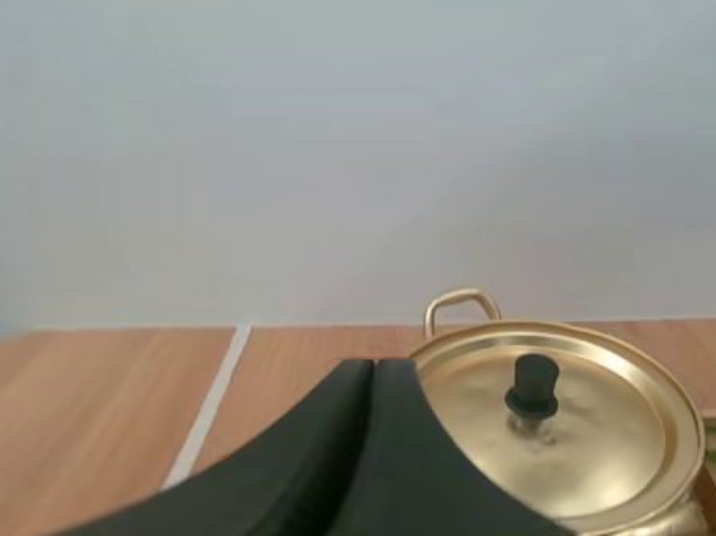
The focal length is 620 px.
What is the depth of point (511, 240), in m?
0.509
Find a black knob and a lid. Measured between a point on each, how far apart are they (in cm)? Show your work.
Black knob: at (532, 399), depth: about 31.4 cm
Lid: at (581, 426), depth: about 31.1 cm
Gap in the image plane: about 2.8 cm
Depth gap = 31.4 - 31.1 = 0.3 cm
Straight-line distance = sqrt(gap in the image plane^2 + depth gap^2) = sqrt(2.8^2 + 0.3^2) = 2.8 cm
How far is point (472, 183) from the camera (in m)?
0.486
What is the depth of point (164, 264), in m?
0.507
